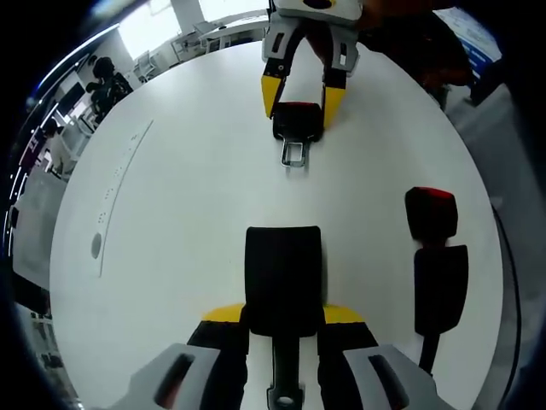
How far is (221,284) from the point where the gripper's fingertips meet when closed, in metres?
0.057

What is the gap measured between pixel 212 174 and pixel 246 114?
97 mm

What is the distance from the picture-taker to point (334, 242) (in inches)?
5.53

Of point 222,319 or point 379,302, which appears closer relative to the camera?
point 222,319

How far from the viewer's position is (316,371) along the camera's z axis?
0.345ft

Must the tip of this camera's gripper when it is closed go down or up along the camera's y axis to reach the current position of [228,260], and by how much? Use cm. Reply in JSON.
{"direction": "up", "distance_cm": 2.4}

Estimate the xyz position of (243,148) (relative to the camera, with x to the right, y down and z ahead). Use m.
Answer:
(-0.041, -0.077, 0.183)

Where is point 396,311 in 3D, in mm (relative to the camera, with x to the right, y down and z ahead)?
(96, 77, 114)

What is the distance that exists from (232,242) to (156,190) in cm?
12.6

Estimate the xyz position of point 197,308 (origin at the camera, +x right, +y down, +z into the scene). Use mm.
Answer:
(-73, 78, 131)

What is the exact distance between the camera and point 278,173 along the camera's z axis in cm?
16.7

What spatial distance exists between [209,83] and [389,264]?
404 millimetres

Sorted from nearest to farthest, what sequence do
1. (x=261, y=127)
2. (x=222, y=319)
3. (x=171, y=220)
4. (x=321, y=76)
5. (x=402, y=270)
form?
(x=222, y=319) → (x=402, y=270) → (x=171, y=220) → (x=261, y=127) → (x=321, y=76)

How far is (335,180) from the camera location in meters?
0.159

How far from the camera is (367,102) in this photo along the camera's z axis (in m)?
0.198

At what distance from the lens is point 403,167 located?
6.23 inches

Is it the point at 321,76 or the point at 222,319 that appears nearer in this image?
the point at 222,319

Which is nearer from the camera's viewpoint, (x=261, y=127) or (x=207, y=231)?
(x=207, y=231)

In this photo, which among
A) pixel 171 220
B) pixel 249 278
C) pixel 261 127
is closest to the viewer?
pixel 249 278

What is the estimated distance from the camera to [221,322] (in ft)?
0.258

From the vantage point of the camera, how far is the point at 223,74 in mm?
268

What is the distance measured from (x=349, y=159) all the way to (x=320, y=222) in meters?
0.075

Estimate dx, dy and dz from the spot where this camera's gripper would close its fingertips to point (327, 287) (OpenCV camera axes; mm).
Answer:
(32, -6, 14)

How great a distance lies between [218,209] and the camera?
160 millimetres

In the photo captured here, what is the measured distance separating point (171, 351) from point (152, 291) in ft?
0.419

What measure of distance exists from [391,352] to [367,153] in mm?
178

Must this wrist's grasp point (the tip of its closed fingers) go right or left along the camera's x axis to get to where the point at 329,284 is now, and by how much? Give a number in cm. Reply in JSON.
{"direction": "right", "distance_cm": 3.4}
